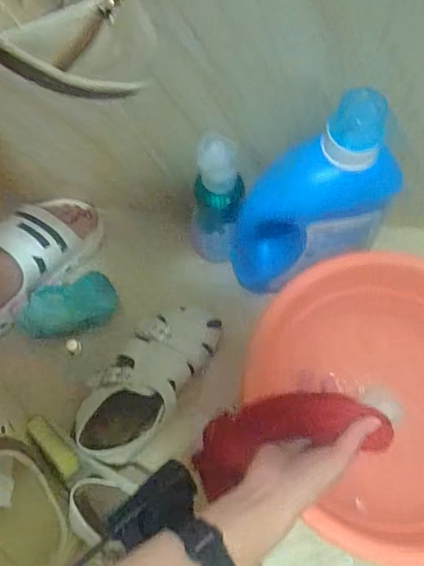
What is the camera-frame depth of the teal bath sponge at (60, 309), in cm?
62.5
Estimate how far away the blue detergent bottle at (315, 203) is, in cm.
57.9
